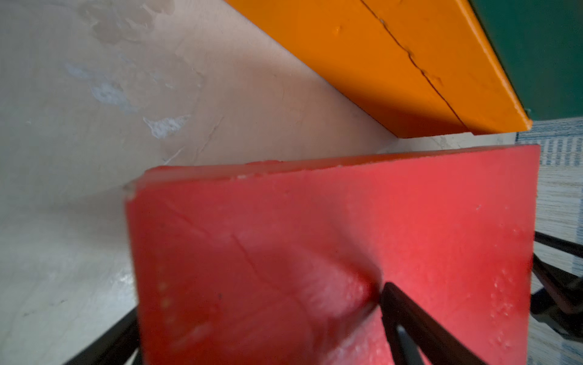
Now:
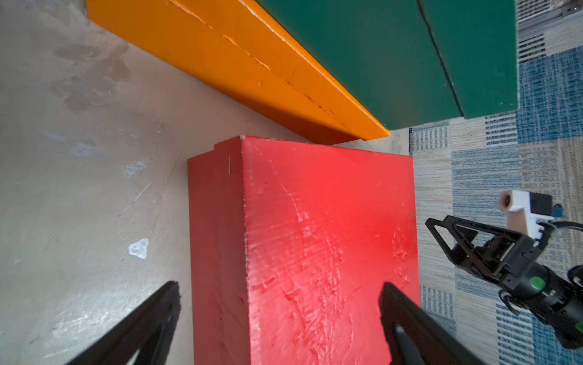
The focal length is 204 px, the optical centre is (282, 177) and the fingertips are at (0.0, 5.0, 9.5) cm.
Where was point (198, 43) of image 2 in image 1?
out of view
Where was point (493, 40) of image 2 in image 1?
out of view
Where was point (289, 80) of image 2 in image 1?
[387, 20]
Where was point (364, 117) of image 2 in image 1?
[497, 91]
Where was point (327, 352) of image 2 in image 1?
out of view
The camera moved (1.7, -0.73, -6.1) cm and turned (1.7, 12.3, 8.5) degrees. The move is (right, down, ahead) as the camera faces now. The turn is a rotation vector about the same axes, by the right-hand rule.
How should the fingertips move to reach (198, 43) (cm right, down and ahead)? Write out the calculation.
Match in image 1: out of view, so can't triangulate
Depth by eye ≈ 17.6 cm
Right of the camera ≈ -7.2 cm
Down from the camera ≈ -10.8 cm
Offset = (right, down, depth) − fingertips = (-7.2, -10.8, 17.6) − (0.0, 5.0, 9.5) = (-7.2, -15.8, 8.1) cm
Between the fingers? no
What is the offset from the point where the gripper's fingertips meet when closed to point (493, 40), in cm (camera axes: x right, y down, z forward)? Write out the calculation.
Match in image 1: out of view, so can't triangulate
Depth by eye ≈ 13.6 cm
Right of the camera ≈ 14.2 cm
Down from the camera ≈ -8.5 cm
Offset = (right, down, depth) − fingertips = (14.2, -8.5, 13.6) − (0.0, 5.0, 9.5) = (14.2, -13.5, 4.1) cm
Between the fingers? no
